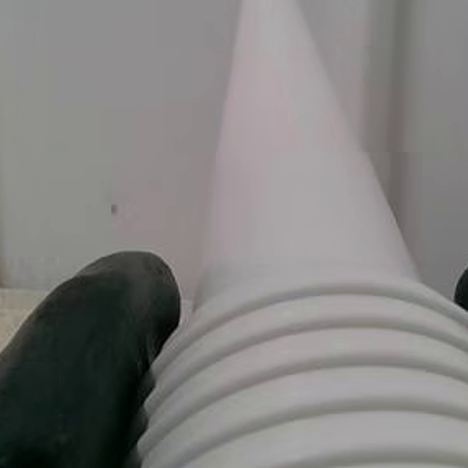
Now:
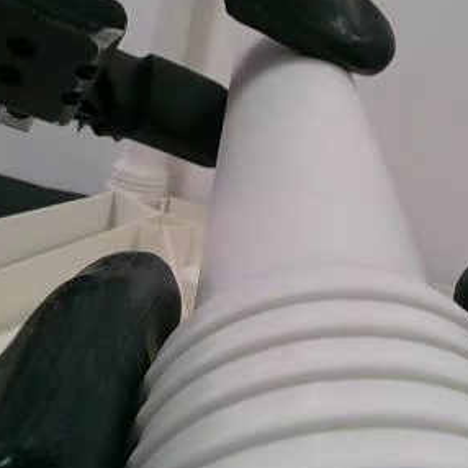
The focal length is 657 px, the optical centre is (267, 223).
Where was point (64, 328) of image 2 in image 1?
on the gripper
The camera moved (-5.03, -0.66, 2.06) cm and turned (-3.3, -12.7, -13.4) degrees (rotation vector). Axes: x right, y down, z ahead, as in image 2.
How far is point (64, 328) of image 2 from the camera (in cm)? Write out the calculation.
In image 1: it moves with the camera, so can't triangulate
Depth ≈ 6.8 cm
